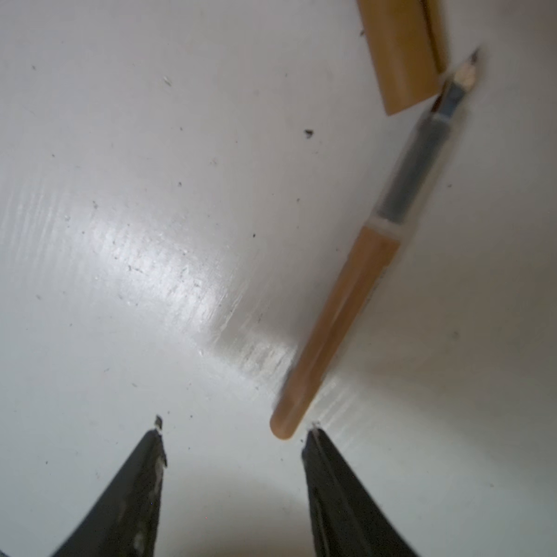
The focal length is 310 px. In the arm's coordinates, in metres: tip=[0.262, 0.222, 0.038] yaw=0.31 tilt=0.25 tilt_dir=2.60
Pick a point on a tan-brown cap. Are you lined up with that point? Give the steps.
Tan-brown cap: pixel (399, 58)
Going straight down, the gripper lands at: (243, 382)
Offset right in the picture ≈ 0.041 m
Offset up in the picture ≈ 0.100 m
Picture right, in the arm's axes = (cos(yaw), sin(yaw)) = (cos(0.31), sin(0.31)) = (0.952, 0.305)
Picture up, in the arm's axes = (-sin(yaw), cos(yaw)) = (-0.305, 0.952)
Move = offset right × picture right + offset up × picture up = 0.041 × (0.952, 0.305) + 0.100 × (-0.305, 0.952) = (0.009, 0.108) m
Target = tip + move = (0.262, 0.222) + (0.009, 0.108) = (0.271, 0.330) m
Length of the move = √(0.009² + 0.108²) = 0.108 m
Lined up (within 0.02 m)? 0.108 ≥ 0.02, so no
